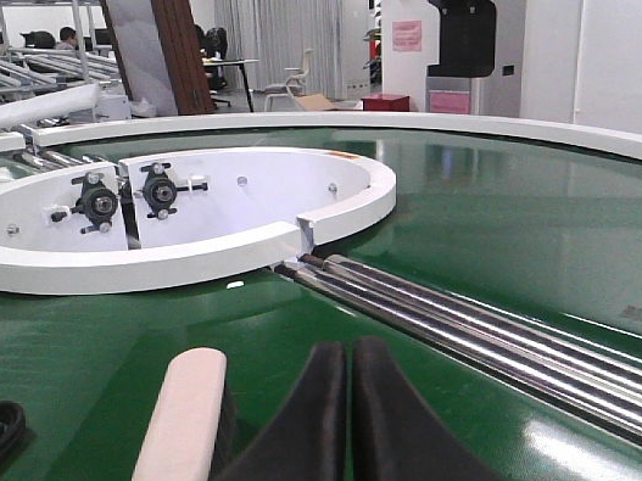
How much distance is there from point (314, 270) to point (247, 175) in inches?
21.00

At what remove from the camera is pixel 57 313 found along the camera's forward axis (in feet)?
1.963

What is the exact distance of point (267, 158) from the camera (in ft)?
3.774

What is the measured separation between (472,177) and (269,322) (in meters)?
0.611

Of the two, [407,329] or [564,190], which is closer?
[407,329]

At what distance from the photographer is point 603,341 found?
19.55 inches

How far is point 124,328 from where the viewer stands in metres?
0.564

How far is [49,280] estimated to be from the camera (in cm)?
62.5

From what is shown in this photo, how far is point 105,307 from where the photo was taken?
1.984 feet

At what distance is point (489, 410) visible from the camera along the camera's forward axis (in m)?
0.416

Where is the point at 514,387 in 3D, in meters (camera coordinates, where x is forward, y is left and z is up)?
(0.441, -0.143, -0.109)

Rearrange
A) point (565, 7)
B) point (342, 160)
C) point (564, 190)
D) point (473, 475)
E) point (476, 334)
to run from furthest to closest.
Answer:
1. point (565, 7)
2. point (342, 160)
3. point (564, 190)
4. point (476, 334)
5. point (473, 475)

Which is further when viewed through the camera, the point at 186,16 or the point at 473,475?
the point at 186,16

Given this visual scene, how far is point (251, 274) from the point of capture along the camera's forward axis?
2.195 ft

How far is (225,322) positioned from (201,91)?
1667 mm

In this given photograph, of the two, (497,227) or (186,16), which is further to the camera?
(186,16)

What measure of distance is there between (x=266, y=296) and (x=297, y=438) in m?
0.535

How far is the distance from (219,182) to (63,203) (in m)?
0.279

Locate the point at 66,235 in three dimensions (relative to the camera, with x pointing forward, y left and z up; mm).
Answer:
(1017, 419, 8)

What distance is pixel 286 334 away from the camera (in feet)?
1.763

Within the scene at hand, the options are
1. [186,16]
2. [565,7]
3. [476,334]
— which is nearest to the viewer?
[476,334]

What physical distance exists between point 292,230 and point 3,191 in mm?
497

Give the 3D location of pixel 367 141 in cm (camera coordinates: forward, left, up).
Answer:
(143.2, -11.1, 23.6)
